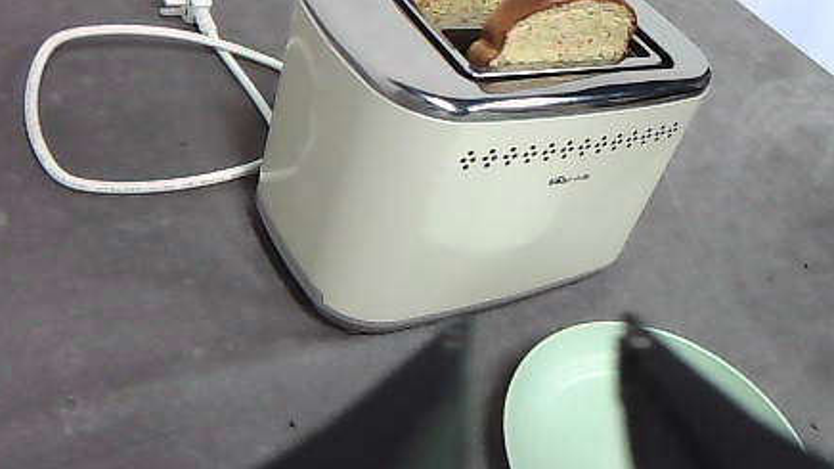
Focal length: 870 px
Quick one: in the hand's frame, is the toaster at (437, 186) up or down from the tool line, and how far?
The gripper should go 0.094 m down.
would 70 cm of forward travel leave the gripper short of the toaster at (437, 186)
No
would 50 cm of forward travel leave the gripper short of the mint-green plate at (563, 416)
No
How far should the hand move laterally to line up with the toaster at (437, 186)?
Close to 0.056 m left.
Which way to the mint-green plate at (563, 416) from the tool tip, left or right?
Easy: right.
